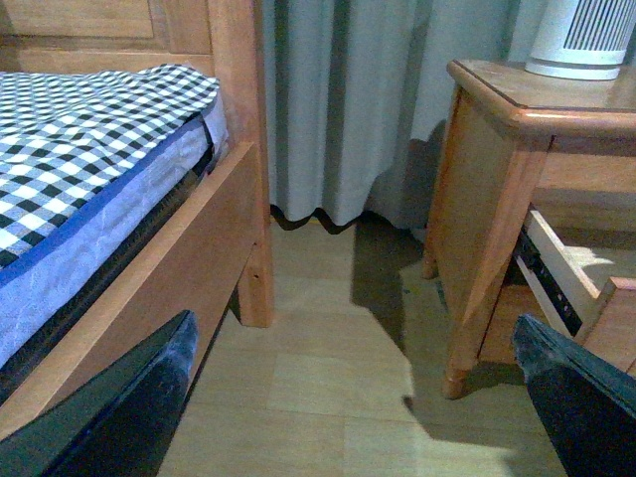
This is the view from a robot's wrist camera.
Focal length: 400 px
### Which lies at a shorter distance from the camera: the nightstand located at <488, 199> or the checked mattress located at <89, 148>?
the checked mattress

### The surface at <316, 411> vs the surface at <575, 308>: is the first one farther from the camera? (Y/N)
Y

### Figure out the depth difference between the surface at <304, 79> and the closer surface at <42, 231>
0.650 m

